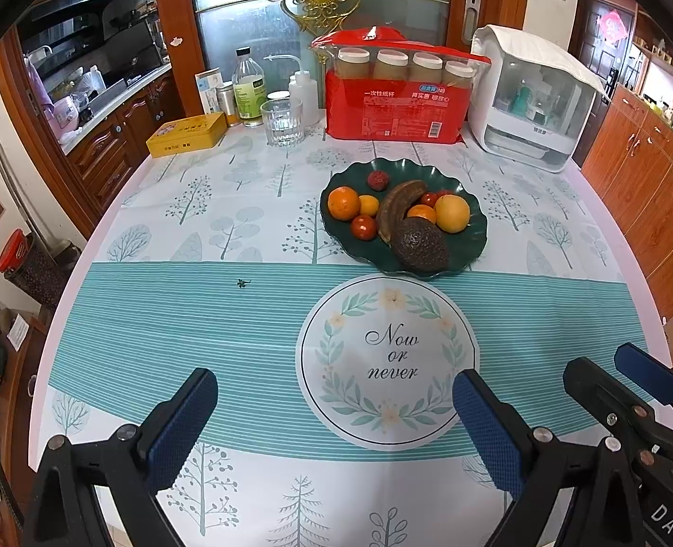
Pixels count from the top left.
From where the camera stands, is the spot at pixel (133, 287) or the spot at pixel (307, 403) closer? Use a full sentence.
Of the two, the spot at pixel (133, 287) and the spot at pixel (307, 403), the one nearest the camera is the spot at pixel (307, 403).
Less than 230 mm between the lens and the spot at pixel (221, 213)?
no
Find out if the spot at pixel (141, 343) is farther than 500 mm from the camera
no
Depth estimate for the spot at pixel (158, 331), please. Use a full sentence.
The range from the camera to the spot at pixel (158, 331) is 311 mm.
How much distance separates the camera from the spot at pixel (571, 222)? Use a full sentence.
From the lens, the spot at pixel (571, 222) is about 428 mm away.
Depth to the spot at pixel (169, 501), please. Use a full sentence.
From the lens, the spot at pixel (169, 501) is about 194 mm away.
